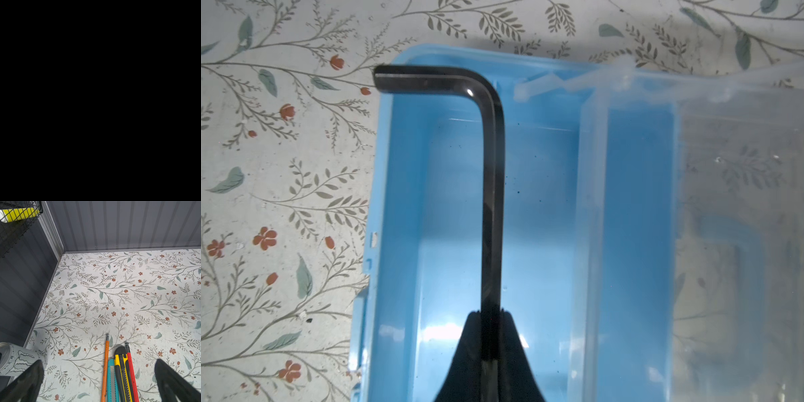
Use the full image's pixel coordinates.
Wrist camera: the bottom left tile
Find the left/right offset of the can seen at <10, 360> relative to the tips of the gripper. 16.9 centimetres to the left
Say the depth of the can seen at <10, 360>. 22.0 centimetres
